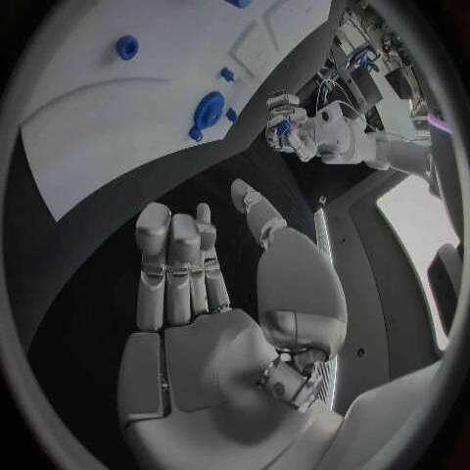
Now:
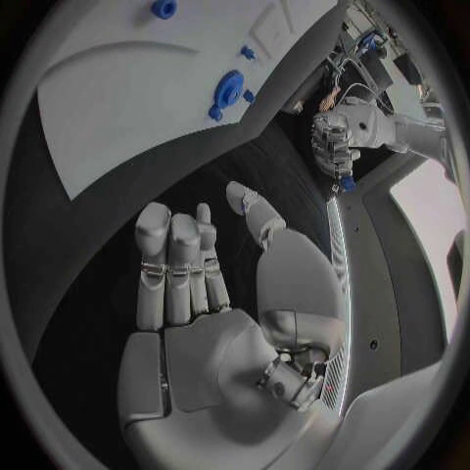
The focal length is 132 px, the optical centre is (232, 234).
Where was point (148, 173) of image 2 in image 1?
[131, 190]
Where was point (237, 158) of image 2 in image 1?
[225, 169]
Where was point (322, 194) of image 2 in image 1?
[310, 205]
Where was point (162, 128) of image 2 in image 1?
[142, 151]
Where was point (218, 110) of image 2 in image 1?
[198, 131]
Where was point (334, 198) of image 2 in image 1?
[321, 209]
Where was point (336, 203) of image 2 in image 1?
[323, 214]
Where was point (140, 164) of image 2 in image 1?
[123, 182]
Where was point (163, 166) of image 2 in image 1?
[145, 184]
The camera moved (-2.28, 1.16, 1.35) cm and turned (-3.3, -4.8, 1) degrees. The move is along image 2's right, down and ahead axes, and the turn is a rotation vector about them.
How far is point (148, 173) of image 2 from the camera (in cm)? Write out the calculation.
In image 1: (131, 190)
Lens distortion: too large to triangulate
Depth ≈ 18.6 cm
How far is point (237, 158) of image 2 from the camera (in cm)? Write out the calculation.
In image 1: (225, 169)
Lens distortion: too large to triangulate
Depth ≈ 109.3 cm
